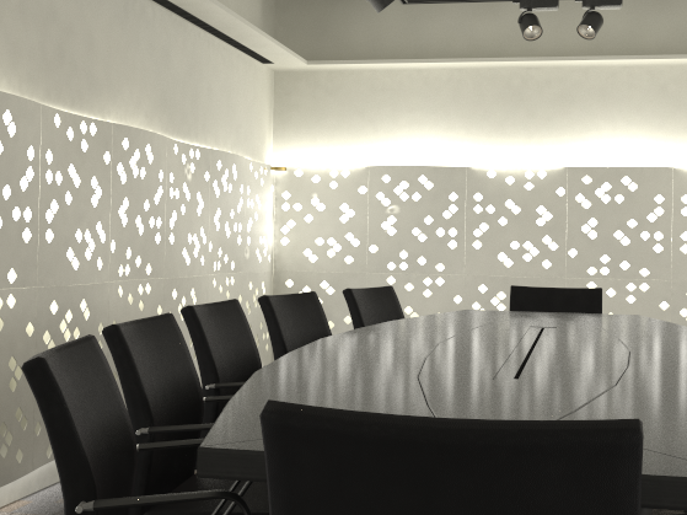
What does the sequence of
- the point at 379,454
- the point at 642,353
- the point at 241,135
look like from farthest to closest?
the point at 241,135 > the point at 642,353 > the point at 379,454

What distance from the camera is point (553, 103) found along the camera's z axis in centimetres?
654

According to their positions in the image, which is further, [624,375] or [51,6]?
[51,6]

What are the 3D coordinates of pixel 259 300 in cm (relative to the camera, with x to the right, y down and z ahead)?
(-28, 14, 364)

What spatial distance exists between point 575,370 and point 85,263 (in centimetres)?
232

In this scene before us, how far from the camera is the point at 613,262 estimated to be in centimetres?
635

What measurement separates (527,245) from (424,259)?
0.64 m

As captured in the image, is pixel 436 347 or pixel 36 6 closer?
pixel 436 347

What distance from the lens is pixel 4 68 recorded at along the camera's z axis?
3730mm

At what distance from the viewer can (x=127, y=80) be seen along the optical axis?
4721 millimetres

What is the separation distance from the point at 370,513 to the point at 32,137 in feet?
9.56

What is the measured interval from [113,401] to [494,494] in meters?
1.01

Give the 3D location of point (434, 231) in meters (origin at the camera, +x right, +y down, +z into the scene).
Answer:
(0.55, -0.16, 6.57)

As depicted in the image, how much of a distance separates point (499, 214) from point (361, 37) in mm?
1421

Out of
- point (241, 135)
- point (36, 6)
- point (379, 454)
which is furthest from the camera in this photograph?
point (241, 135)

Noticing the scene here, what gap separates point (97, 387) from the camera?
1.94 m

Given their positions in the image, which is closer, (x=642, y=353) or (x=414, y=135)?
(x=642, y=353)

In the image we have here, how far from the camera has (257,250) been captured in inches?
262

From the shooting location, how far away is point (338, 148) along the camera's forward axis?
269 inches

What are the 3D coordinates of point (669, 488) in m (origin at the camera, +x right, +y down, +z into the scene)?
(0.40, 0.28, 1.34)

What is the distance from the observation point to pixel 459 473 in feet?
3.79

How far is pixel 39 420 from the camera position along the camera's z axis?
12.9 feet

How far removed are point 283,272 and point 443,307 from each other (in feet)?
3.33
